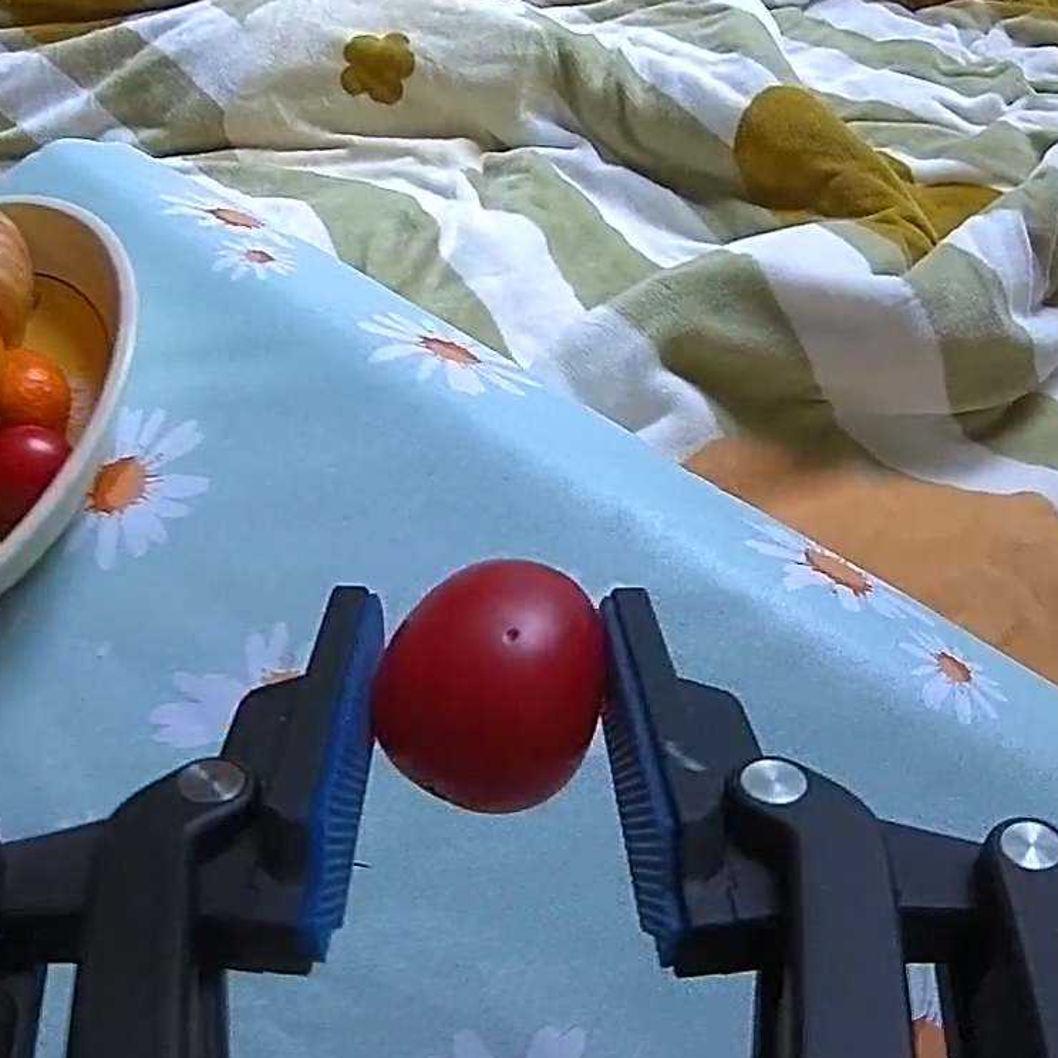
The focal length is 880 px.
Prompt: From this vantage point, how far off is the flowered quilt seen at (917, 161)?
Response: ~61 cm

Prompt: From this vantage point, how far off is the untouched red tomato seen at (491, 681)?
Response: ~10 cm

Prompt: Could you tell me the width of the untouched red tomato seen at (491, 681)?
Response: ~3 cm

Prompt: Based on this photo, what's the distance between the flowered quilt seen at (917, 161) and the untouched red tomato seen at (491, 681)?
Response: ~64 cm

